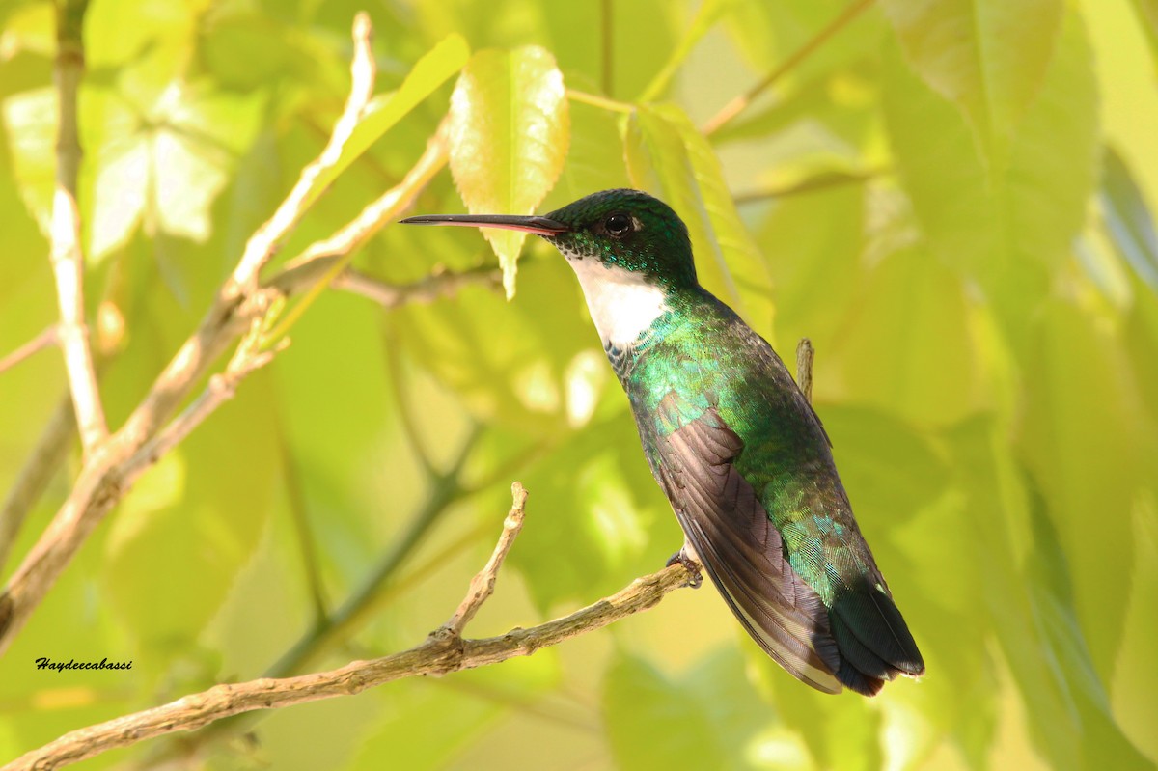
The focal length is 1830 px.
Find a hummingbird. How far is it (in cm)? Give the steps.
Position in the image: (730, 444)
Endpoints: (583, 198), (879, 689)
Apparent size = sqrt((879 - 583)^2 + (689 - 198)^2) = 573 px
True size ≈ 8.2 cm
Depth = focal length * true size / apparent size = 1830 * 8.2 / 573 = 26.2 cm
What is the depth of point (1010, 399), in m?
0.363
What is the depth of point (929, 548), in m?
0.343
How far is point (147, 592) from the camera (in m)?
0.360
